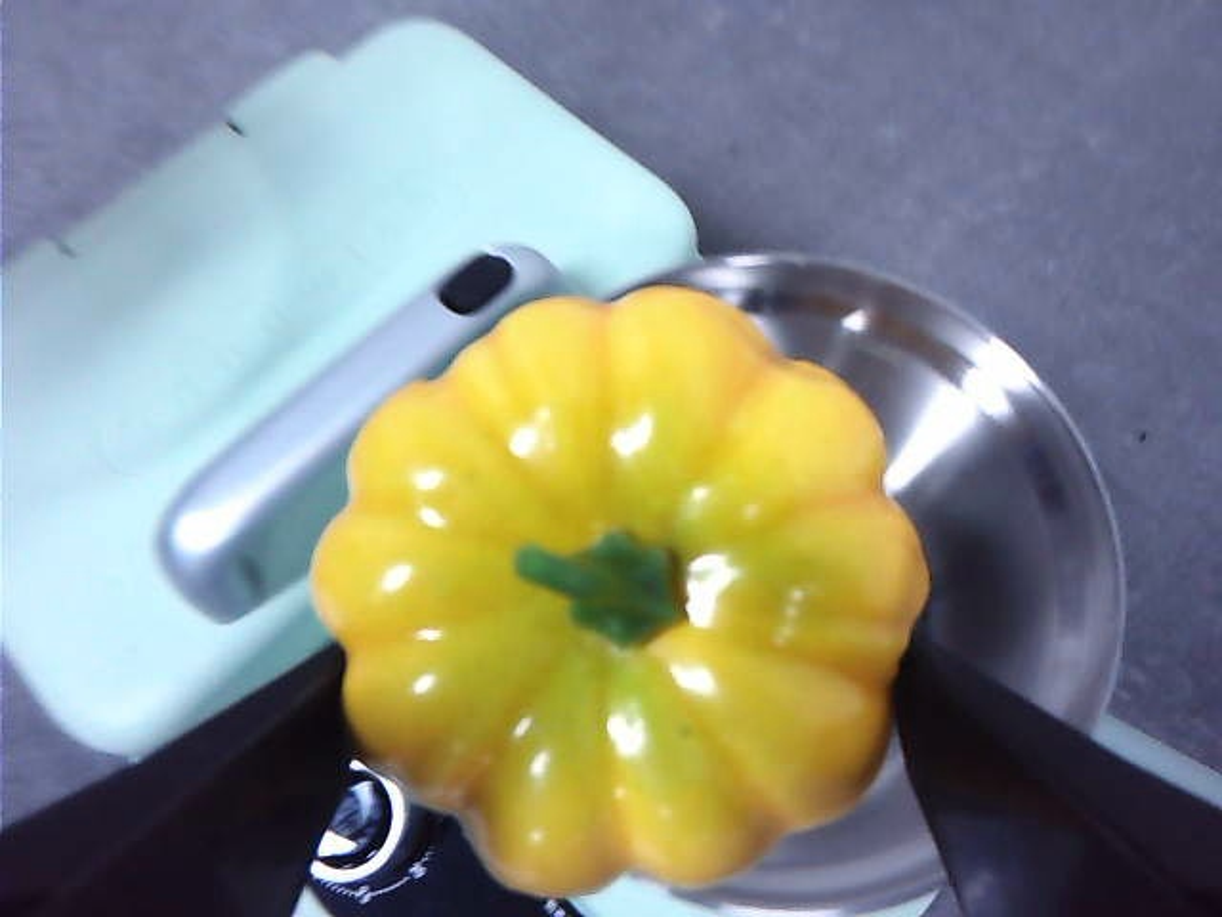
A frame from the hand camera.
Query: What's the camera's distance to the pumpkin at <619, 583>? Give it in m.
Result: 0.100m
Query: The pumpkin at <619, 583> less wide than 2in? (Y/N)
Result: N
